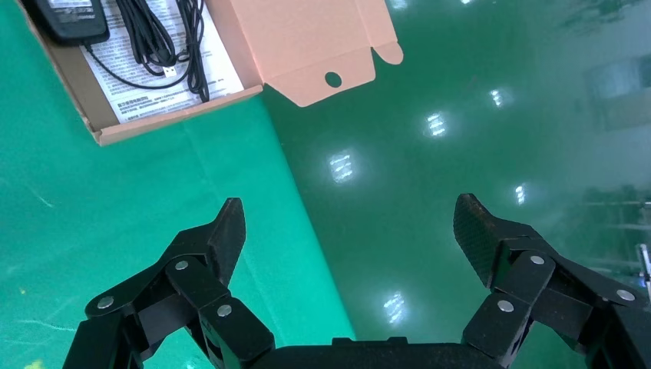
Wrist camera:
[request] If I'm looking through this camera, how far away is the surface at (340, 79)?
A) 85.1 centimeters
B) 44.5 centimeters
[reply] B)
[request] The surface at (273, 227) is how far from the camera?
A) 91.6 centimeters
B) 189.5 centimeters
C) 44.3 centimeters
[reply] C)
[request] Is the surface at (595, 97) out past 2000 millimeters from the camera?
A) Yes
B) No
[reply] B)
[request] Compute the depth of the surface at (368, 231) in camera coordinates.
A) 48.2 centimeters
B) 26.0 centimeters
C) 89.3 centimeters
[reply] A)
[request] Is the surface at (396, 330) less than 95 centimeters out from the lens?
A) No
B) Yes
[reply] B)
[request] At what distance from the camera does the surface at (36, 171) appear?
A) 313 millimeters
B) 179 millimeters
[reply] A)
